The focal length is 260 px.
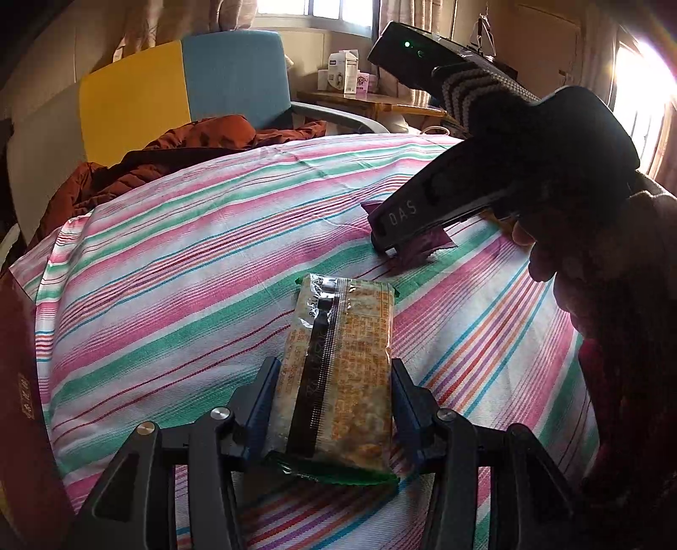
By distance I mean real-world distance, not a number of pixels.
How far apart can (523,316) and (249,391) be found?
0.603ft

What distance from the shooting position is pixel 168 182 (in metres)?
0.272

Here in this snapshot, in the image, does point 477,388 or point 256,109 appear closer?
point 477,388

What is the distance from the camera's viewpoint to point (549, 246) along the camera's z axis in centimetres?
7.7

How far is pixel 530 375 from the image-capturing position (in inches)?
4.76

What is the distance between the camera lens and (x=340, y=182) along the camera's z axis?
0.272 m

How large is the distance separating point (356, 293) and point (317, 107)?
0.895 metres

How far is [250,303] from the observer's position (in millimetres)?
151

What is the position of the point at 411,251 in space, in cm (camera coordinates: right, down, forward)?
(5.6, -3.1, 17.8)

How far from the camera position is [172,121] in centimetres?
57.1

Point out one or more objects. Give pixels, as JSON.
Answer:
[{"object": "window", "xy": [643, 97]}]

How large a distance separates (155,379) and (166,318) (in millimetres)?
42

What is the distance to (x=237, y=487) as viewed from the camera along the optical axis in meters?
0.082

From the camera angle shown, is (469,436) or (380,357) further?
(380,357)

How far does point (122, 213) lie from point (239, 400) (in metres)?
0.289

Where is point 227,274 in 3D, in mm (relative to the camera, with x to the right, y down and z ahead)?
(-72, -14, 166)

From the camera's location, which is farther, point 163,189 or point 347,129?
point 347,129

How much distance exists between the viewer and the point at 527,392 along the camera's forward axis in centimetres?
11.4
